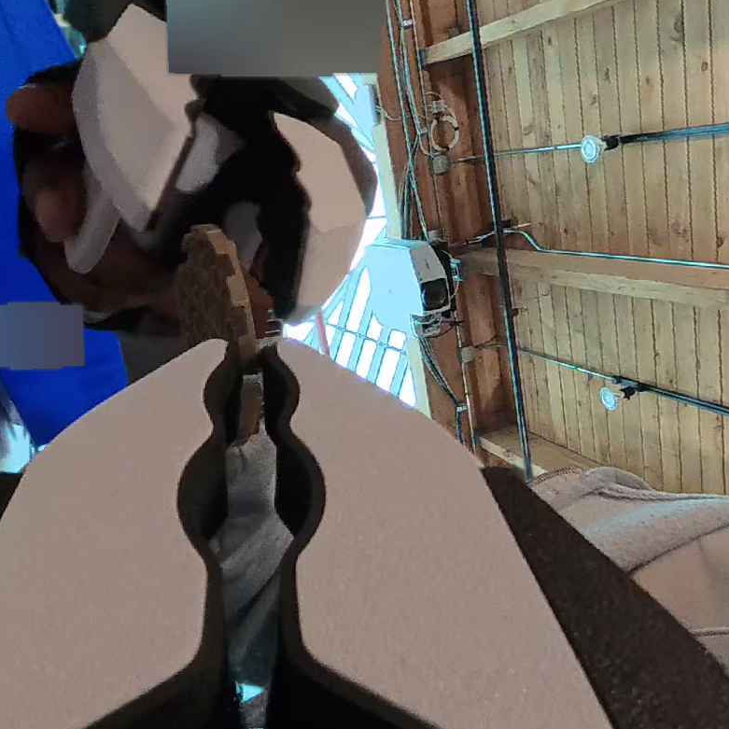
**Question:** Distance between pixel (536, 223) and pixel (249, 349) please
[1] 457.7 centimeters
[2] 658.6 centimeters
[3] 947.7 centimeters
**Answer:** 1

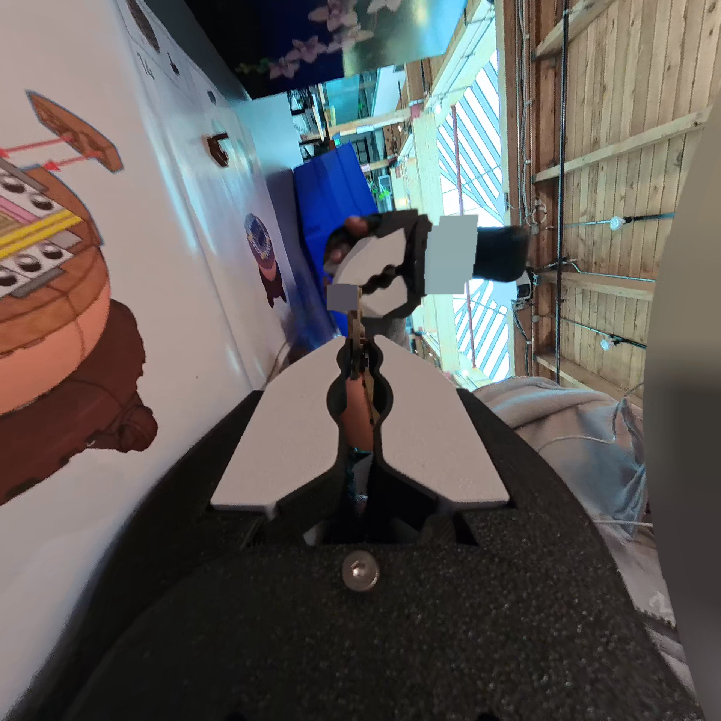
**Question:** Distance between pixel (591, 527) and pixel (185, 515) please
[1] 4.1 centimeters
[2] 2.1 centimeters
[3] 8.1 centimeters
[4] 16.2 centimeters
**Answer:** 3

